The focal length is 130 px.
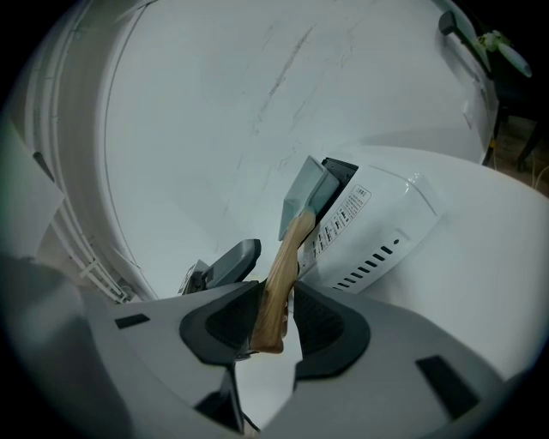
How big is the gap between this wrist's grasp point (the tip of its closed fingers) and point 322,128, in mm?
516

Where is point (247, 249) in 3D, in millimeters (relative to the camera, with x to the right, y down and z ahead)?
(-27, 29, 119)

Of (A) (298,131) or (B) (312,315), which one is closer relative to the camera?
(B) (312,315)

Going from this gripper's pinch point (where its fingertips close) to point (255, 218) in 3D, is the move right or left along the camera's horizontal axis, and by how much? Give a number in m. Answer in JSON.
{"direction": "left", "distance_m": 0.100}

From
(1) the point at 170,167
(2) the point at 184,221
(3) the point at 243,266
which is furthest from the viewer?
(2) the point at 184,221

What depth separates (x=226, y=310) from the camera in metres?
0.064

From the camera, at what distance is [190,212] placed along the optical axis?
761 millimetres

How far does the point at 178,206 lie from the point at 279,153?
745 mm

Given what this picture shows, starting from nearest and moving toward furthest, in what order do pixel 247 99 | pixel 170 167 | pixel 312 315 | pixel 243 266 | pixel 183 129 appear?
pixel 312 315 → pixel 243 266 → pixel 247 99 → pixel 183 129 → pixel 170 167

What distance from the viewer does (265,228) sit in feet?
2.269

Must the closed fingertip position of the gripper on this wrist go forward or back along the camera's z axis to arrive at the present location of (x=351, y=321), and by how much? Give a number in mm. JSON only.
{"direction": "back", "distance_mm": 59}

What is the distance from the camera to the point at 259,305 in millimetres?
101

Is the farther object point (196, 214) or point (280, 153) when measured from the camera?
point (196, 214)

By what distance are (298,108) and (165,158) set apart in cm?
76.1

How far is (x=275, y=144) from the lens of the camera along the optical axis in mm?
469

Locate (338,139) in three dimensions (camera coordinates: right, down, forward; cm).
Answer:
(23.1, -29.4, 40.8)

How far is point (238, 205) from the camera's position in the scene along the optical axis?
0.653 meters

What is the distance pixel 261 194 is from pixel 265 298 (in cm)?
52.9

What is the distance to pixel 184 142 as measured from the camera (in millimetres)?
526

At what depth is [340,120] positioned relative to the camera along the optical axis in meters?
0.372

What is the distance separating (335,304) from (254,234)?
68.9 cm

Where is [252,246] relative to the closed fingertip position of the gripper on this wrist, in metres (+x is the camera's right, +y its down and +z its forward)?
(-0.015, -0.027, 0.014)

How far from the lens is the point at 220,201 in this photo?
0.667 metres

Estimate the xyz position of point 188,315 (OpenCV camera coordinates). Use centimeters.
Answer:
(-4.3, 4.7, 4.8)

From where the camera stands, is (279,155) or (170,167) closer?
(279,155)

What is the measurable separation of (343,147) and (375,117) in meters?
0.175

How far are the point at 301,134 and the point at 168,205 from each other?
961 millimetres
